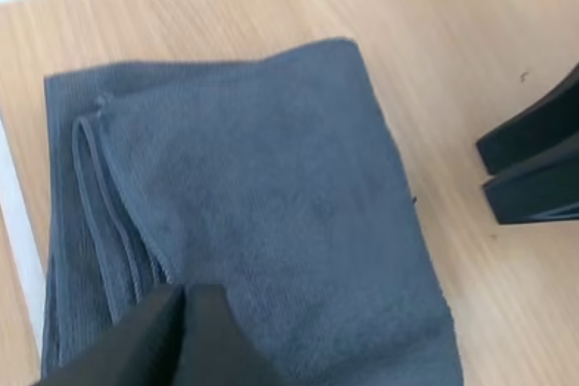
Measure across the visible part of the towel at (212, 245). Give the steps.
Real size ≈ 19.8 cm
Edges: (49, 264), (419, 222)
Size in pixels = √((419 - 49)² + (264 - 222)²) = 372 px
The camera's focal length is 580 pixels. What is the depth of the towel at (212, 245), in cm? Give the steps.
Depth = focal length · real size / size in pixels = 580 · 19.8 / 372 = 30.9 cm
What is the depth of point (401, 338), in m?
0.290
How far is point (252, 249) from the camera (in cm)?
30.1
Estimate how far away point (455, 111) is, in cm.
34.9
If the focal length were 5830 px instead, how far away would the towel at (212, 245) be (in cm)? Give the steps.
Depth = focal length · real size / size in pixels = 5830 · 19.8 / 372 = 310.3 cm
